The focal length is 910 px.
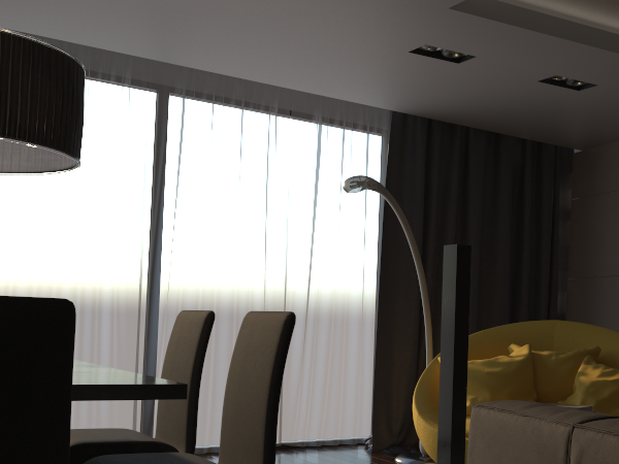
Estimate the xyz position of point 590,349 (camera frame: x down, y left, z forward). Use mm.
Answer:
(718, -1725, 5417)

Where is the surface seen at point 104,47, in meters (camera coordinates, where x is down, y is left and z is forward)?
(-1.07, 1.19, 5.54)

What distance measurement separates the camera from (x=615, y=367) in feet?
17.6

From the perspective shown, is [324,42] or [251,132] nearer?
[324,42]

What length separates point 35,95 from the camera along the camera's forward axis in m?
2.72

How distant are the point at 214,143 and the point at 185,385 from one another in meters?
4.21

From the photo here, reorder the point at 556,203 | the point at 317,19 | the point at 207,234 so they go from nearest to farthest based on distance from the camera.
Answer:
the point at 317,19
the point at 207,234
the point at 556,203

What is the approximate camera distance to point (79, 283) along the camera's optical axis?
19.3ft

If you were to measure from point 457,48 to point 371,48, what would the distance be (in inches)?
19.2

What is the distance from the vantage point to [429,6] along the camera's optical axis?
4480 millimetres

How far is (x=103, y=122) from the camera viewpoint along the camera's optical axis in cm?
602

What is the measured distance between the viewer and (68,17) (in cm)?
502

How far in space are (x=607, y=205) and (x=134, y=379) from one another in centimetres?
564

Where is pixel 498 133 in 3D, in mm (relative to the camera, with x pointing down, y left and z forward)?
(-812, -1559, 7403)

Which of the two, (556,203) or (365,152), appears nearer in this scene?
(365,152)

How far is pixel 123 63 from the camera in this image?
6102mm

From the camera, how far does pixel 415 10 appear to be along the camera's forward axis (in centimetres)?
455

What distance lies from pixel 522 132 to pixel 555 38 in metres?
2.35

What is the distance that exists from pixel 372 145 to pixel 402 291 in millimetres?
1211

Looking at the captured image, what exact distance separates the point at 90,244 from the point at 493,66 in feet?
9.07

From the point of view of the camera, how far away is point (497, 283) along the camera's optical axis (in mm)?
7305

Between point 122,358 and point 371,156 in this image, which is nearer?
point 122,358

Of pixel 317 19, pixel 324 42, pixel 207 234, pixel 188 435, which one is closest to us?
pixel 188 435
